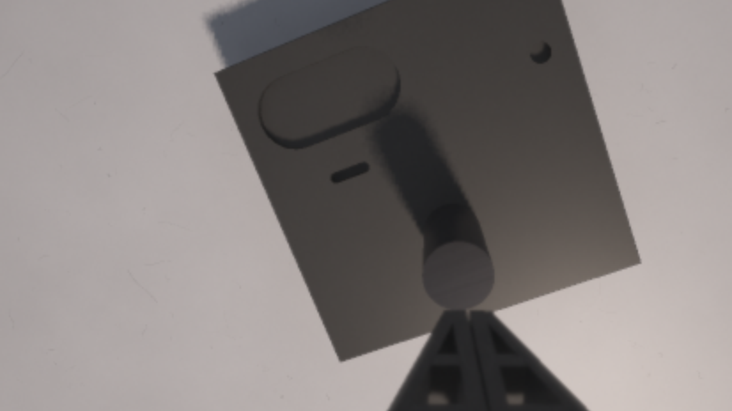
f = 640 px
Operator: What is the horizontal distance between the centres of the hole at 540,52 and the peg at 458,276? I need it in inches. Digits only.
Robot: 2.8
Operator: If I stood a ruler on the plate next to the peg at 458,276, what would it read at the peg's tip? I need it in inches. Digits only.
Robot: 2.1
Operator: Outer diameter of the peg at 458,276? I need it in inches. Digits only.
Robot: 0.9
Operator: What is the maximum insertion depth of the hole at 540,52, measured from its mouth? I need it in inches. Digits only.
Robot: 0.2
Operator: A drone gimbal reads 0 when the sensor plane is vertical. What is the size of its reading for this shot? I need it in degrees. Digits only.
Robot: 77
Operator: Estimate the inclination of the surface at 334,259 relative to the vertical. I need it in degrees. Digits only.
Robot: 90
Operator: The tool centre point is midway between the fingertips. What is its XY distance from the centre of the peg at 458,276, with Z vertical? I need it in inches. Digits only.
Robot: 0.3
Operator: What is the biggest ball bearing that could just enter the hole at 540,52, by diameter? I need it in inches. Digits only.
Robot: 0.3
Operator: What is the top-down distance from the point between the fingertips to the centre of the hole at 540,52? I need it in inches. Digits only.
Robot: 2.6
